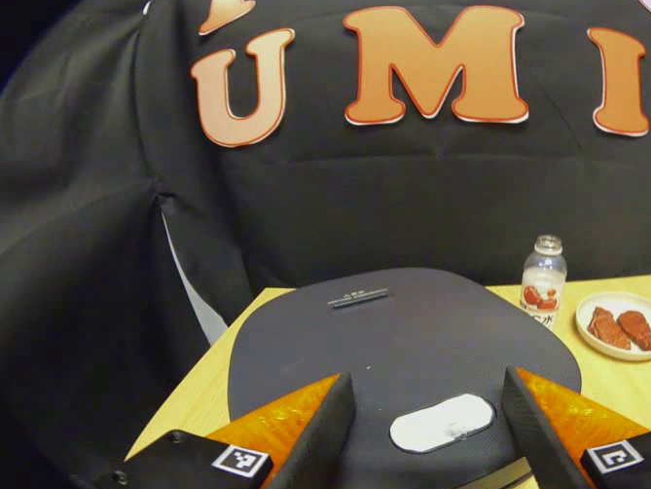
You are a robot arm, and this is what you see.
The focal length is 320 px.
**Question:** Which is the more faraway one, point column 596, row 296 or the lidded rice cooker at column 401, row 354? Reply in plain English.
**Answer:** Point column 596, row 296, I'd say.

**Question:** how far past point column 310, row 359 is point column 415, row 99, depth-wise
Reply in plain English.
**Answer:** It's 33.8 centimeters deeper.

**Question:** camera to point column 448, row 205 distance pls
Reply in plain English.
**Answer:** I'd say 58.8 centimeters.

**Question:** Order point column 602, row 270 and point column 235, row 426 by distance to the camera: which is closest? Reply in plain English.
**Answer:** The nearer one is point column 235, row 426.

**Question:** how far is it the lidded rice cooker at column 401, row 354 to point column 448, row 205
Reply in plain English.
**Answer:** The distance is about 49.1 centimeters.

